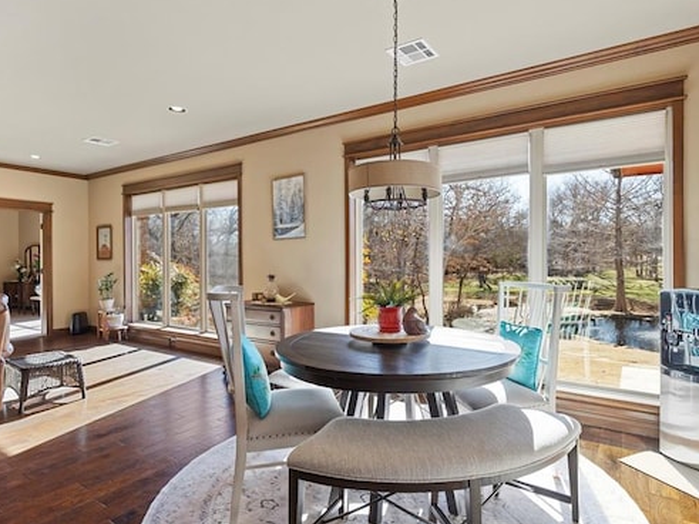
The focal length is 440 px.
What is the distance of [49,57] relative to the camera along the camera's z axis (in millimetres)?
3205

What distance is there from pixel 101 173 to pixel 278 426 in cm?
682

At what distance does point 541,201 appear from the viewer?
3.38 m

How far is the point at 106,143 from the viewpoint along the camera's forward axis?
5.60 metres

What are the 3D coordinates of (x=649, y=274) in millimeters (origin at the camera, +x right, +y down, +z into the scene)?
(2129, 85, 2989)

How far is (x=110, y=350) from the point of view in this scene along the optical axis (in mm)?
5979

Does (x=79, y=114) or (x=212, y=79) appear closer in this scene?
(x=212, y=79)

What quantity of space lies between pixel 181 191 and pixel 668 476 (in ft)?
19.9

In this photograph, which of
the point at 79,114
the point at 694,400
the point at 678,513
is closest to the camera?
the point at 678,513

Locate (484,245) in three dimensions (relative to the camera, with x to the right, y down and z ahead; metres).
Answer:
(1.16, -0.14, 3.67)

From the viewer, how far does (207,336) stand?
5768mm

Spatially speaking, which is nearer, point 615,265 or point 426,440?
point 426,440

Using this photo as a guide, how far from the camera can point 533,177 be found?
11.2 feet

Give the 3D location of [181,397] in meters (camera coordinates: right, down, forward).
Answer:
(-1.48, 1.21, 3.97)

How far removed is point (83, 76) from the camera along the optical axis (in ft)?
11.6

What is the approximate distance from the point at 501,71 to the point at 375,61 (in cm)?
102

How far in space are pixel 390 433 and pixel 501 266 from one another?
233 cm

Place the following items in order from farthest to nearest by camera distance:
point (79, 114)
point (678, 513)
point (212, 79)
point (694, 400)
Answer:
point (79, 114) → point (212, 79) → point (694, 400) → point (678, 513)

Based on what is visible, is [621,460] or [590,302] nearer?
[621,460]

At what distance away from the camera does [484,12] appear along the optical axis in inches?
100

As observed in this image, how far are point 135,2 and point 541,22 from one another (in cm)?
239

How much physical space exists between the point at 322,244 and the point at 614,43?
3011 mm

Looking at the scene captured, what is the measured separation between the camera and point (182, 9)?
101 inches
